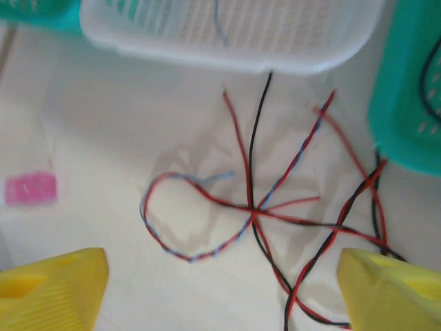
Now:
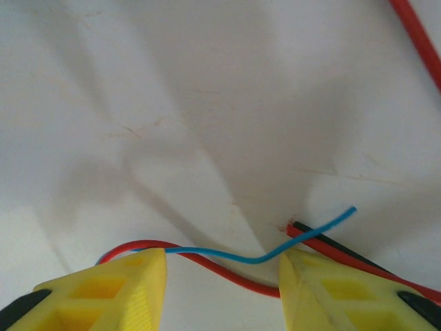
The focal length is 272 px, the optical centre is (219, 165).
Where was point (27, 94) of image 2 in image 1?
[128, 115]
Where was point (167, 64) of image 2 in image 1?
[179, 119]
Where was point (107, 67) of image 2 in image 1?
[161, 115]
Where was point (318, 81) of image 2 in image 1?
[215, 134]
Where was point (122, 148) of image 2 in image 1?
[157, 141]
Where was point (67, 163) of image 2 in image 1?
[135, 142]
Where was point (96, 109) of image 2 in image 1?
[153, 126]
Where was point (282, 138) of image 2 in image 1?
[203, 147]
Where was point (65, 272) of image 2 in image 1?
[118, 183]
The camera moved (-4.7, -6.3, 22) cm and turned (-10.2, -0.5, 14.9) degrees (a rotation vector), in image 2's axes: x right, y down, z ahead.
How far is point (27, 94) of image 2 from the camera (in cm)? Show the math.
Same point in image 1: (128, 115)
Lens distortion: small
Without the rotation = (128, 115) rotated by (10.2, 0.5, -14.9) degrees = (110, 90)
Parallax in x = 110 − 27 = 83 px
Pixels from centre = 110 − 219 = -109 px
Depth = (focal length × move right − pixels from centre × move ahead) / parallax = (272 × (-4.7) − (-109) × 22) / 83 = (-1278.4 − (-2398)) / 83 = 1119.6 / 83 = 13.5 cm
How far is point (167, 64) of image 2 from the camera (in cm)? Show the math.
Same point in image 1: (179, 119)
Lens distortion: small
Without the rotation = (179, 119) rotated by (10.2, 0.5, -14.9) degrees = (162, 80)
Parallax in y = 80 − 64 = 16 px
Pixels from centre = 80 − 165 = -85 px
Depth = (focal length × move down − pixels from centre × move ahead) / parallax = (272 × (-6.3) − (-85) × 22) / 16 = (-1713.6 − (-1870)) / 16 = 156.4 / 16 = 9.8 cm
